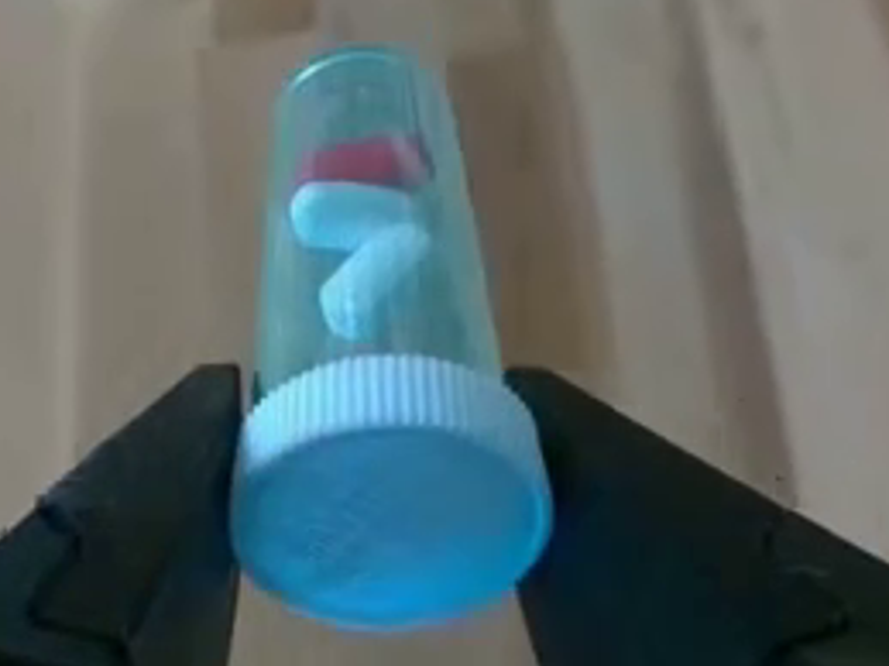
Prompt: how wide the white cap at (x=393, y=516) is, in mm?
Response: Best guess: 24 millimeters.

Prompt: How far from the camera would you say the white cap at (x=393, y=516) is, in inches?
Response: The white cap at (x=393, y=516) sits about 3.4 inches away.

